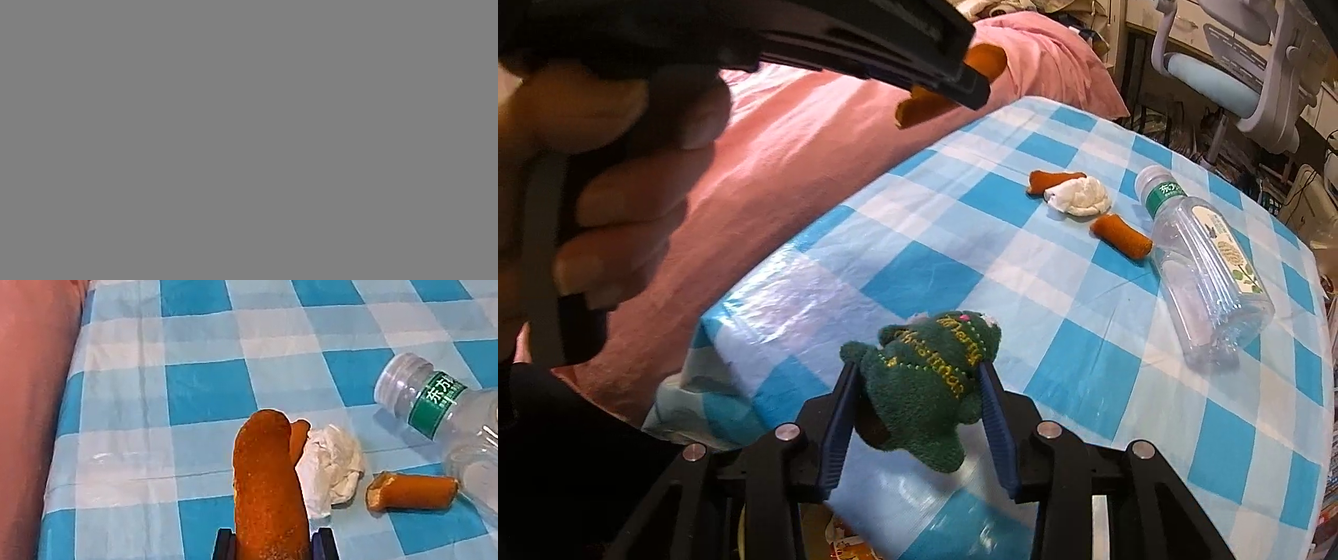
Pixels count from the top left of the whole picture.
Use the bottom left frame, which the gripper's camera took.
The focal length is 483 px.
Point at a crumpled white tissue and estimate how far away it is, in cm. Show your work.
Pixel: (333, 462)
Edge pixels: (321, 428), (340, 506)
Size in the image = √((340 - 321)² + (506 - 428)²) = 80 px
Real size ≈ 4.5 cm
Depth = focal length × real size / size in the image = 483 × 4.5 / 80 = 27.2 cm
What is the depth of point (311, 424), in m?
0.299
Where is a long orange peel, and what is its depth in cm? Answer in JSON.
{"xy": [267, 532], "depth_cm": 11.4}
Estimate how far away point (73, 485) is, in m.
0.253
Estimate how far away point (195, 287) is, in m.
0.389
